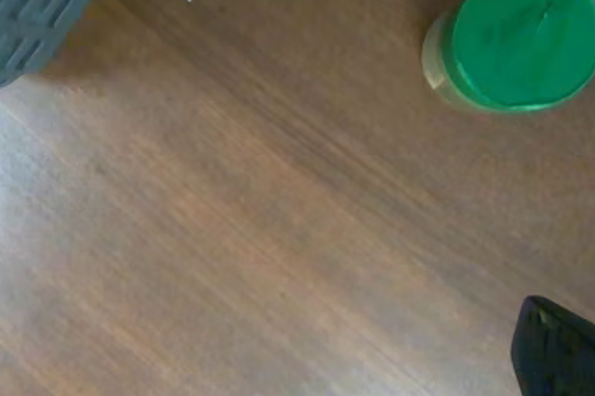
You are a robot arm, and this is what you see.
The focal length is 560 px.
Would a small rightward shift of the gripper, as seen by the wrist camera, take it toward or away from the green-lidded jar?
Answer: toward
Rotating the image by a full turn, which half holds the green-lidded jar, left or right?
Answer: right
